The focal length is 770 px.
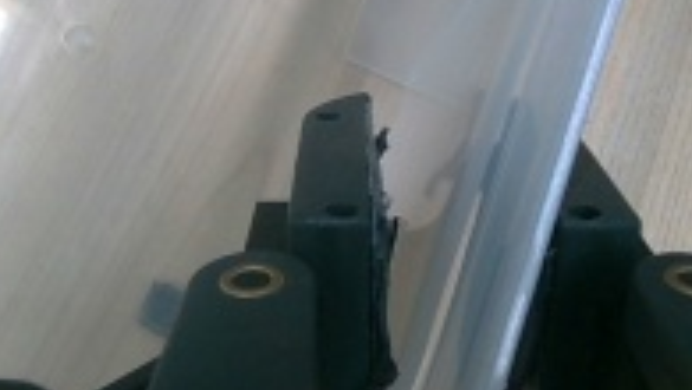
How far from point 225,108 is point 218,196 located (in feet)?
0.064

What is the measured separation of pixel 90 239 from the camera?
0.159 metres

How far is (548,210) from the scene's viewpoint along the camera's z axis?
0.081 meters

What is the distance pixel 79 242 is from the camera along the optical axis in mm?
158

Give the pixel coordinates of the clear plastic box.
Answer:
[62, 104]

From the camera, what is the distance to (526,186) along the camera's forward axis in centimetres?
8.3

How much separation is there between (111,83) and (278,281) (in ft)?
0.335

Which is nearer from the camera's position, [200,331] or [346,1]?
[200,331]

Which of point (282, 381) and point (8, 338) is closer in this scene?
point (282, 381)

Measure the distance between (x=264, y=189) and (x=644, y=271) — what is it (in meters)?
0.100

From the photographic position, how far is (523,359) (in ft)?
0.283

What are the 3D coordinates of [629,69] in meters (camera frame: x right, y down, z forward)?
(0.069, -0.030, 0.183)

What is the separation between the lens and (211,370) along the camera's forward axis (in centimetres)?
6.5

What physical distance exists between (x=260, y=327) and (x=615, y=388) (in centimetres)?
3.9

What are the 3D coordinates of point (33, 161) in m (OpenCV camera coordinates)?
(-0.064, -0.007, 0.160)

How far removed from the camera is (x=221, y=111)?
166mm

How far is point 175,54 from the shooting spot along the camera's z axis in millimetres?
167
